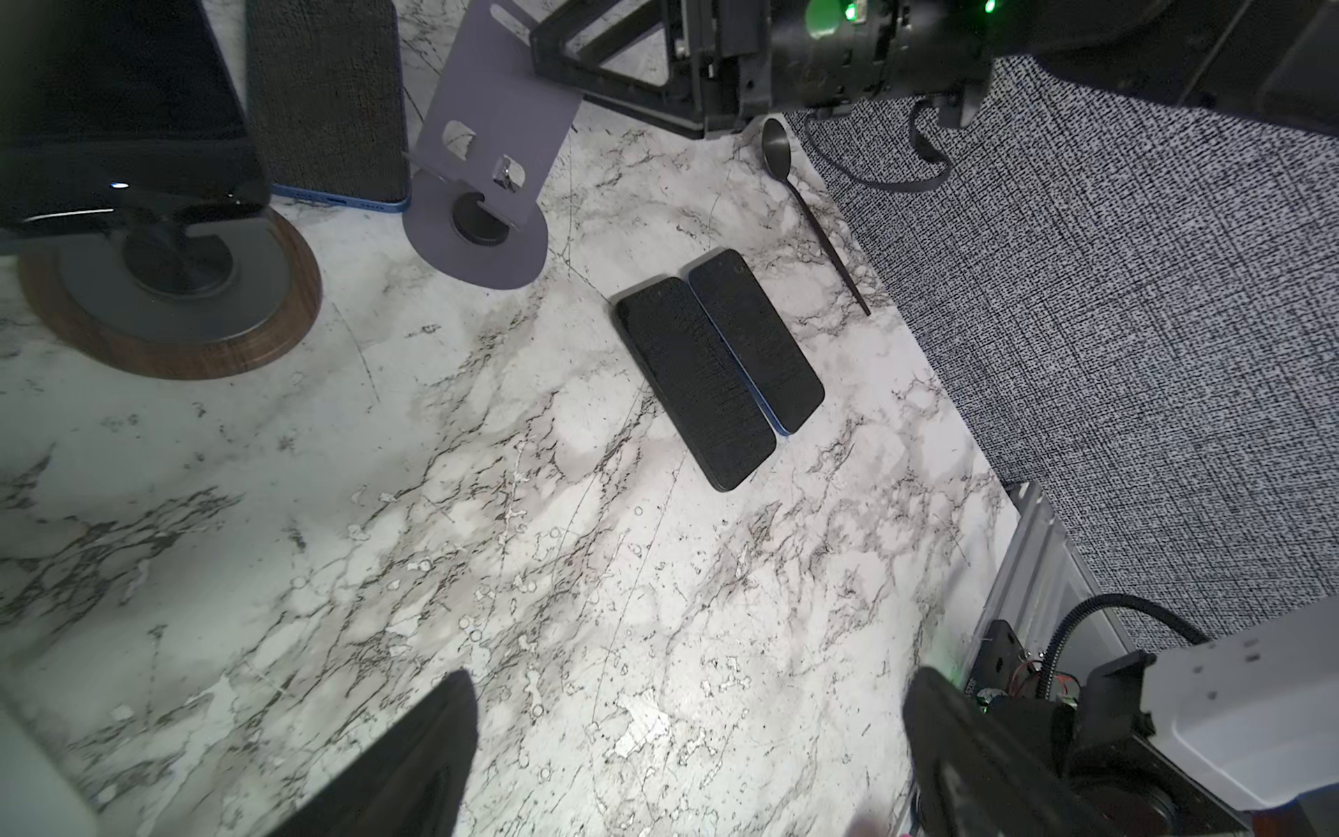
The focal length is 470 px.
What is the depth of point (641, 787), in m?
0.25
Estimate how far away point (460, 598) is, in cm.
23.1
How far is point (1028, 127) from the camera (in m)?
0.45
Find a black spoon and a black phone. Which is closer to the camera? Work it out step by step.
Black spoon: pixel (774, 132), depth ~ 46.6 cm
Black phone: pixel (783, 381), depth ~ 38.5 cm
Compare the depths: 38.5 < 46.6
Closer: black phone
